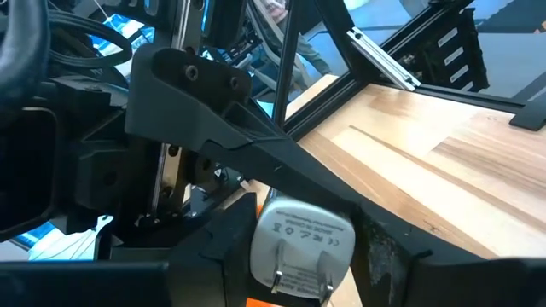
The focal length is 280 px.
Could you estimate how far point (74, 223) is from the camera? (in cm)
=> About 10.7 centimetres.
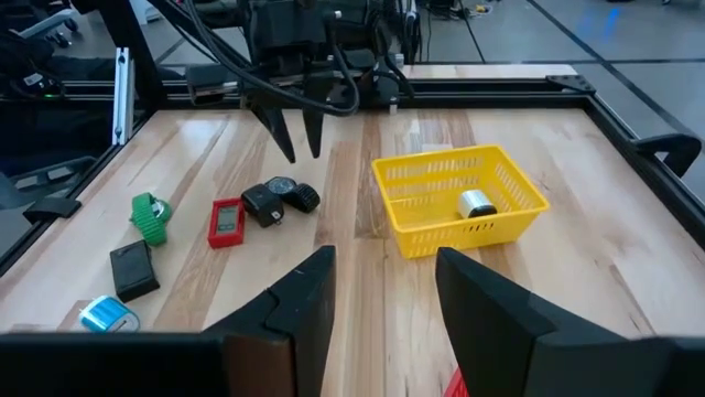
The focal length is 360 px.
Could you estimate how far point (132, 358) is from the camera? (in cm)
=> About 3.7 centimetres.
